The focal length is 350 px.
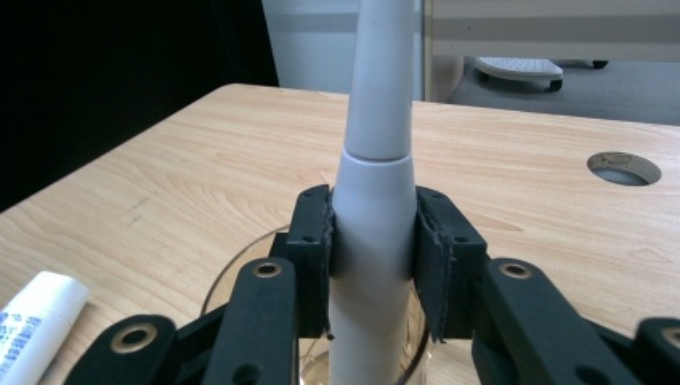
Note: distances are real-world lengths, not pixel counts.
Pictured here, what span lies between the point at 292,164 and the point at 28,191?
1.030 metres

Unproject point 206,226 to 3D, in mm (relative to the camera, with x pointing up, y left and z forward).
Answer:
(-31, 118, 309)

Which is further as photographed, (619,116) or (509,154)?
(619,116)

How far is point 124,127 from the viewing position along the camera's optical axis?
46.43 inches

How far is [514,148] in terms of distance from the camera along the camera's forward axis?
0.333 m

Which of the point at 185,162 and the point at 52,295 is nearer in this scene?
the point at 52,295

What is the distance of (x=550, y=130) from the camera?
1.141 ft

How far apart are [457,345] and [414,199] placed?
0.143 meters

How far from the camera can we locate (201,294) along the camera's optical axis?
0.250 meters

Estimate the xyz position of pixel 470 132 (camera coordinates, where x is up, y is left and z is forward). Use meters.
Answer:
(0.063, -0.139, 0.368)

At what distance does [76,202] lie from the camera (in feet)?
1.221

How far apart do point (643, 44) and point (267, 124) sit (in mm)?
1172

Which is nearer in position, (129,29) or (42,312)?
(42,312)

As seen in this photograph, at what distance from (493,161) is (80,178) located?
1.504ft

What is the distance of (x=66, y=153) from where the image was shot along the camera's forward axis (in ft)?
3.410

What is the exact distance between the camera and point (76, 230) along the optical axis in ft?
1.093

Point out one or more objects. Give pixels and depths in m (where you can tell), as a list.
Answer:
- toothbrush [372, 217]: 0.086 m
- cup [220, 291]

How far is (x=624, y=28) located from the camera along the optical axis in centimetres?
100.3
